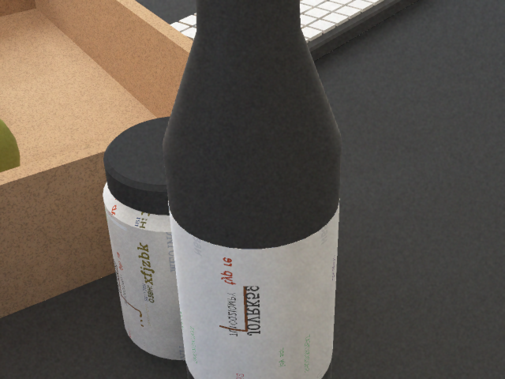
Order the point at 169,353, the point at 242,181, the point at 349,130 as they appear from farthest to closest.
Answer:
the point at 349,130 > the point at 169,353 > the point at 242,181

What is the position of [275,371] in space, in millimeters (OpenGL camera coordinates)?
(8, -66, -280)

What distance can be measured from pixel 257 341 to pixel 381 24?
0.470m

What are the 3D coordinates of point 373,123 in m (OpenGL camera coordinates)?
(0.085, 0.046, -0.539)

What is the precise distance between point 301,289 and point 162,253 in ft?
0.257

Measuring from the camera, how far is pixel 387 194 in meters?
0.469

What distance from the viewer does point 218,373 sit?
0.937 ft

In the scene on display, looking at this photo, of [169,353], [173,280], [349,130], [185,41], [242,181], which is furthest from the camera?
[349,130]

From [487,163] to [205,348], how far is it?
280mm

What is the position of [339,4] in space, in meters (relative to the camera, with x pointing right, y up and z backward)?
(0.077, 0.163, -0.682)

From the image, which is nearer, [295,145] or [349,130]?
[295,145]

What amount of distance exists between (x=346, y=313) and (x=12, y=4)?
0.484 metres

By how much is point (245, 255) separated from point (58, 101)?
36.4 centimetres

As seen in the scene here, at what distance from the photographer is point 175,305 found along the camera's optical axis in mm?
335

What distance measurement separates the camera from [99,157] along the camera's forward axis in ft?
1.231

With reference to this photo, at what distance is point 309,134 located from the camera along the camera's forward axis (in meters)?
0.236

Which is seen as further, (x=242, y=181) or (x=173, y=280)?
(x=173, y=280)

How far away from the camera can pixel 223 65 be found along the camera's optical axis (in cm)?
22.6

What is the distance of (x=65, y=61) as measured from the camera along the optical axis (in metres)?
0.630

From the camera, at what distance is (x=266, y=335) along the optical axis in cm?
26.9

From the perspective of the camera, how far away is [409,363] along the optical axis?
0.357 meters

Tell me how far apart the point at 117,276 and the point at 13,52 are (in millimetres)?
362

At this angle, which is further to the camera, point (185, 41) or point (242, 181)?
point (185, 41)
